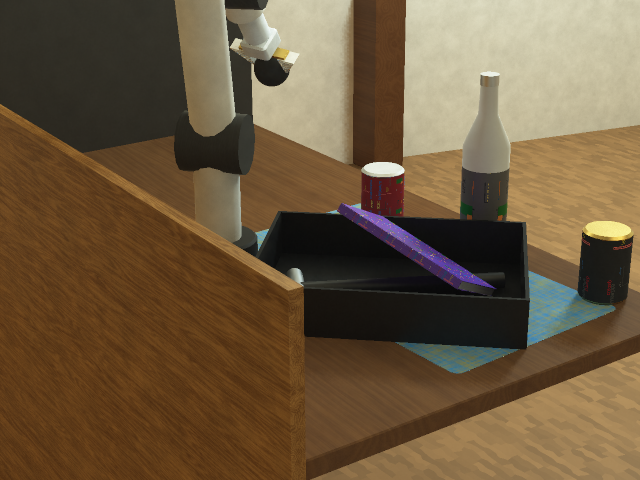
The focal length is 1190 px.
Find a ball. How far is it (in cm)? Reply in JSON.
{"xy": [269, 72], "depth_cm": 216.3}
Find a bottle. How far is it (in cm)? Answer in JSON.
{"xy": [486, 159], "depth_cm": 187.3}
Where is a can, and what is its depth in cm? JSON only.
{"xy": [605, 262], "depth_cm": 174.5}
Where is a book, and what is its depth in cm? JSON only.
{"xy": [417, 250], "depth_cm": 171.2}
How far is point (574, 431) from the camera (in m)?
2.69
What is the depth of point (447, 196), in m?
4.16
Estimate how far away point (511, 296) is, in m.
1.80
